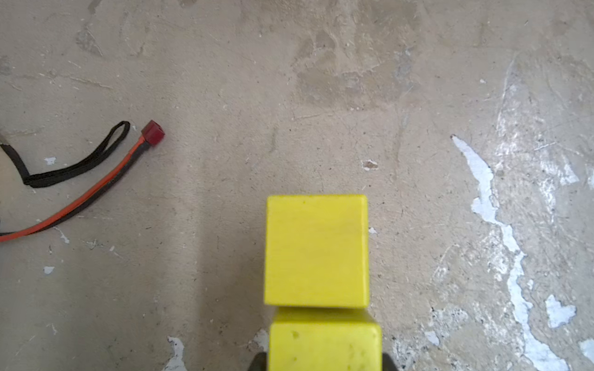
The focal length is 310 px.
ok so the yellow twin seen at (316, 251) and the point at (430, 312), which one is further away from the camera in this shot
the point at (430, 312)
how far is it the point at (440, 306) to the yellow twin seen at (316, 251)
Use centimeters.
12.4cm
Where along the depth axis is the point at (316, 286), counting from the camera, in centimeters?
8.7cm
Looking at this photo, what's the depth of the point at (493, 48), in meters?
0.190m
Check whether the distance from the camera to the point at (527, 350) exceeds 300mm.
no
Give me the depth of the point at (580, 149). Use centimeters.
17.1cm
